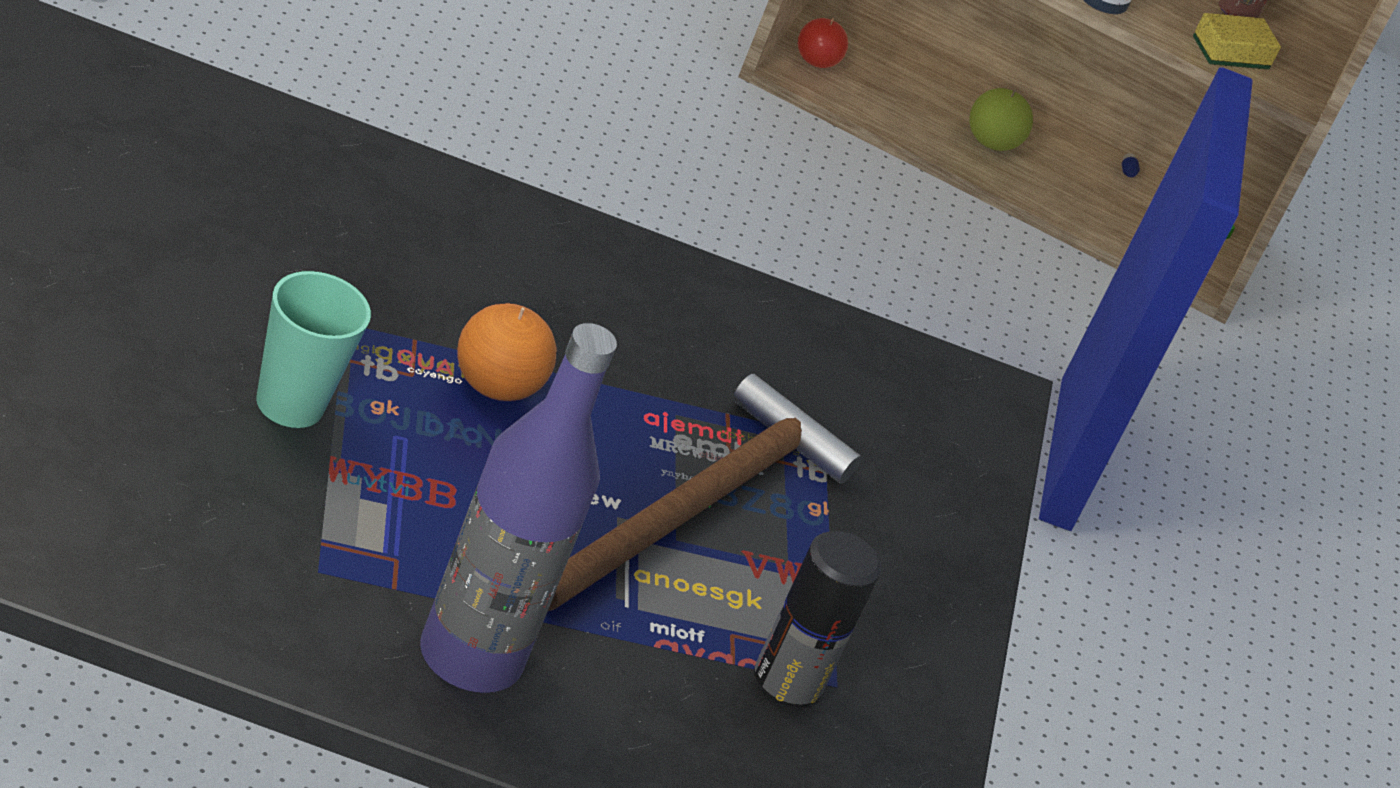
What's the distance from my viewpoint to the hammer at x=713, y=483? (Unit: feet) Number only.
8.8

What's the distance from my viewpoint to the surface at x=803, y=623? (Unit: feet) Number only.
8.2

What's the distance from my viewpoint to the can at x=817, y=618? (Unit: feet) Number only.
8.2

What's the distance from my viewpoint to the cup at x=308, y=345? (Unit: feet) Number only.
8.4

